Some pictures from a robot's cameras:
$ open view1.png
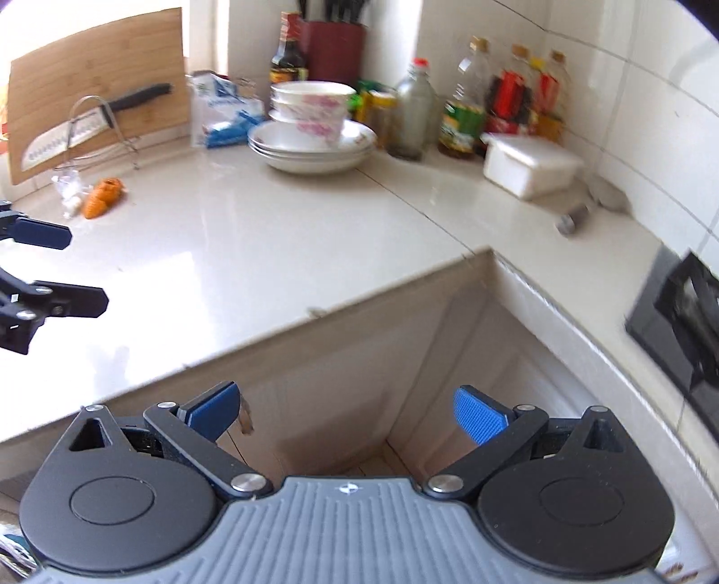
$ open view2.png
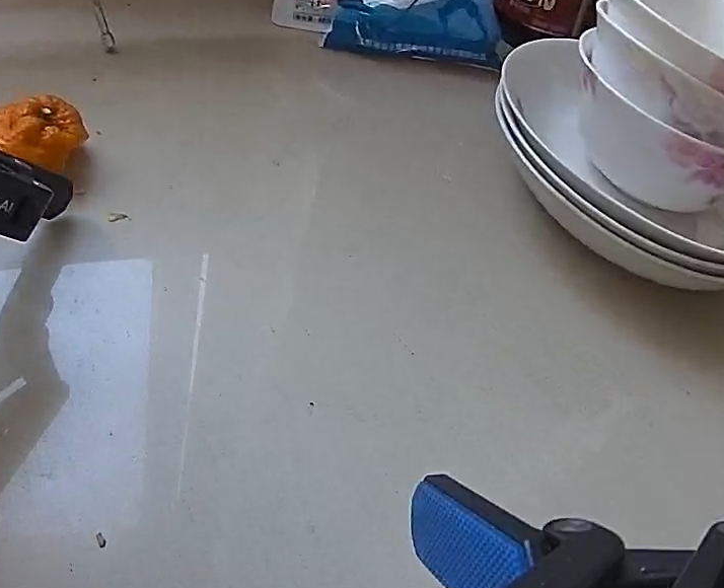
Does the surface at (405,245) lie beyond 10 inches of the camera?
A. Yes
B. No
A
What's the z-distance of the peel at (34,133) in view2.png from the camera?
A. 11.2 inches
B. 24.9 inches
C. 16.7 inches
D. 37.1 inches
A
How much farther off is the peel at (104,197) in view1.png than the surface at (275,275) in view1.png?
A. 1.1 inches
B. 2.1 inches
B
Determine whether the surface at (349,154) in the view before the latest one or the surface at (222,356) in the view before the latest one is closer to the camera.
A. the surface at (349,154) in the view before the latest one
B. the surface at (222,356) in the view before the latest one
B
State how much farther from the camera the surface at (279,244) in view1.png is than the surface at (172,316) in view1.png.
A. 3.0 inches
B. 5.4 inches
A
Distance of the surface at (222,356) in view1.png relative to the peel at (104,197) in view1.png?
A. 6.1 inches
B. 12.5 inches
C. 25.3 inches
B
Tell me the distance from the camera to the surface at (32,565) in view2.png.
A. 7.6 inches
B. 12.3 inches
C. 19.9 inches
A
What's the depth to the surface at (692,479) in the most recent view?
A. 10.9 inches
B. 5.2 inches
A
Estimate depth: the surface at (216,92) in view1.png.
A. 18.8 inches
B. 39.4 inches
A
